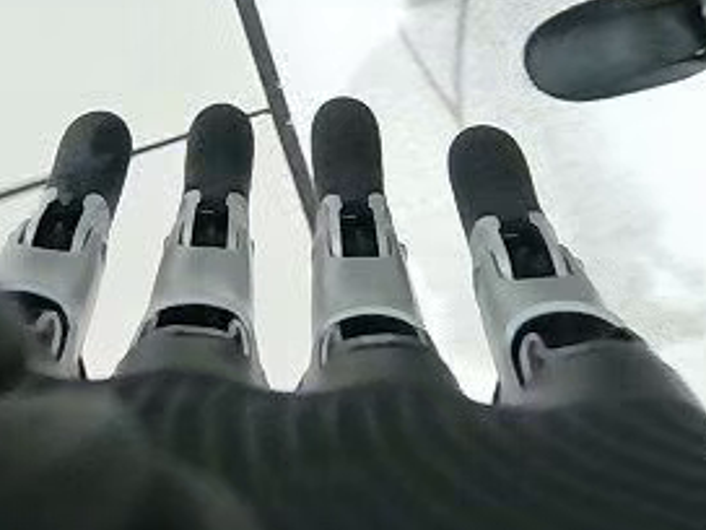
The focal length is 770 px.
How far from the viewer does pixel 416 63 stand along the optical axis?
0.57 metres

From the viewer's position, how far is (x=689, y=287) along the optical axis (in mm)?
574

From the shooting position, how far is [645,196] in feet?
1.85

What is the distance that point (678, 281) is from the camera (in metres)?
0.57

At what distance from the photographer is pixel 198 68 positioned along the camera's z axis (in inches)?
17.36

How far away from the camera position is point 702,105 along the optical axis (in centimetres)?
54.4

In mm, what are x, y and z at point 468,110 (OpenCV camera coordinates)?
(83, -113, 570)

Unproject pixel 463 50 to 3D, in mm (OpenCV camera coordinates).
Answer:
(79, -155, 561)

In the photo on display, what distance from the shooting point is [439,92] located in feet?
1.87

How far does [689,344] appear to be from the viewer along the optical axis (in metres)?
0.58

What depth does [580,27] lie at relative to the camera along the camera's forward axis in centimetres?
52.1
